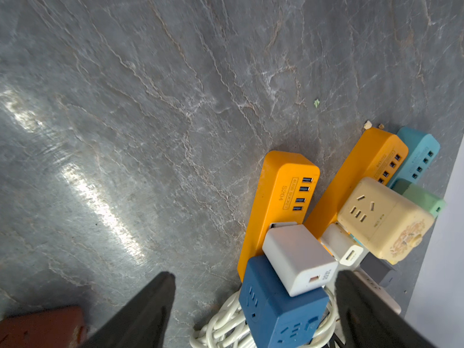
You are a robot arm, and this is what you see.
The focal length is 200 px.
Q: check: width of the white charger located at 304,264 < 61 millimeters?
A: Yes.
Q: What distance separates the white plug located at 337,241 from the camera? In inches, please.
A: Close to 8.6 inches.
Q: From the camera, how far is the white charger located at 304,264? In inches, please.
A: 6.4 inches from the camera.
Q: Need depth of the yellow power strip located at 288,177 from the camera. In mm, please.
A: About 182 millimeters.
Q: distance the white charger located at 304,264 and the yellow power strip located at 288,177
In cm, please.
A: Straight line: 7.0 centimeters.
